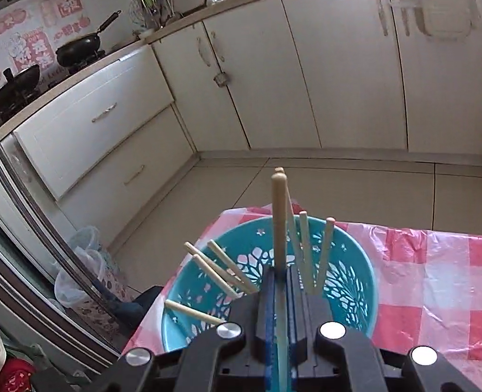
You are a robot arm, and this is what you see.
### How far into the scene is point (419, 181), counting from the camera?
Estimated at 950 millimetres.

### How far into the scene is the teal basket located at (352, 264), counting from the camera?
Estimated at 169 millimetres.

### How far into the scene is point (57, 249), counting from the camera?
Estimated at 581 millimetres.

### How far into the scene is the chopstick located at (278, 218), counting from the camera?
Estimated at 106 millimetres.

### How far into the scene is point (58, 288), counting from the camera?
Estimated at 784 millimetres.

